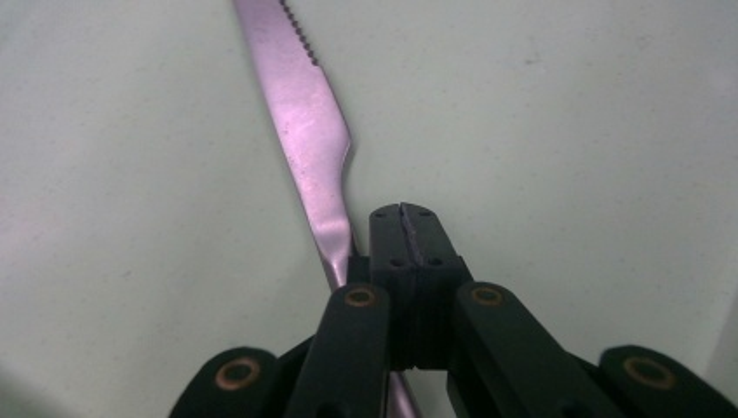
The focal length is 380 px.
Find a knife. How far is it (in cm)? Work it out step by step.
Pixel: (310, 126)
Endpoints: (283, 145), (345, 124)
Size in pixels = √((345 − 283)² + (145 − 124)²) = 65 px
Physical size ≈ 2.1 cm
Depth = focal length × physical size ÷ size in pixels = 380 × 2.1 ÷ 65 = 12.3 cm
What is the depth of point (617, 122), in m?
0.122
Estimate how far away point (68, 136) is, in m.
0.124
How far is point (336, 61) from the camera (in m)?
0.127
